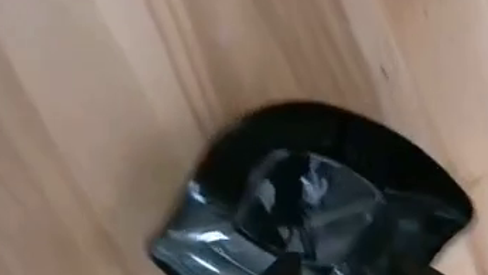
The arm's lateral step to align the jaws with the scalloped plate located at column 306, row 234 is 0.4 in to the left.
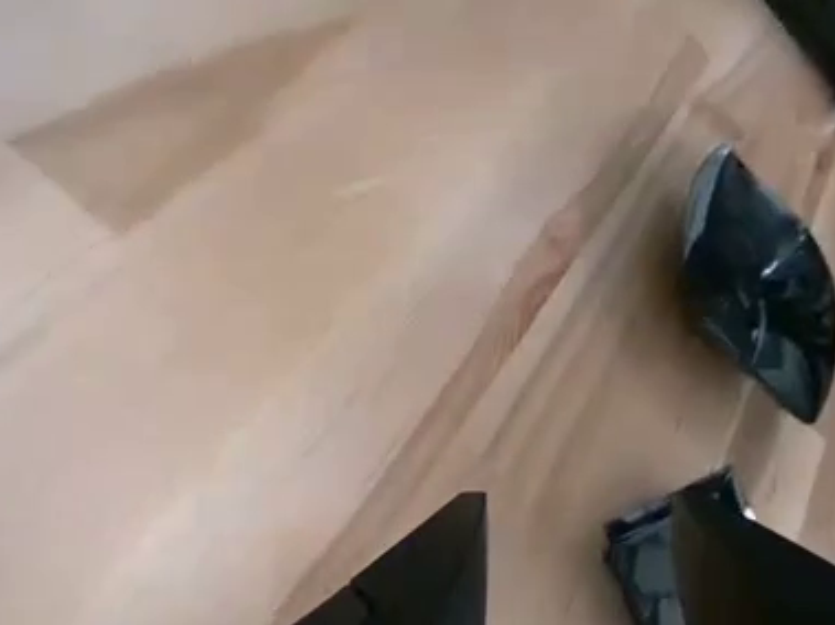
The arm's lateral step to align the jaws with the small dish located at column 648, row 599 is 1.0 in to the right.
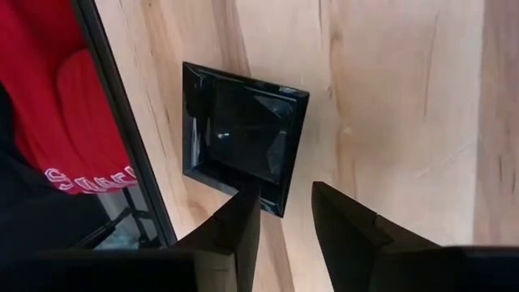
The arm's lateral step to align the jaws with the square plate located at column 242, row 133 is 0.8 in to the left.
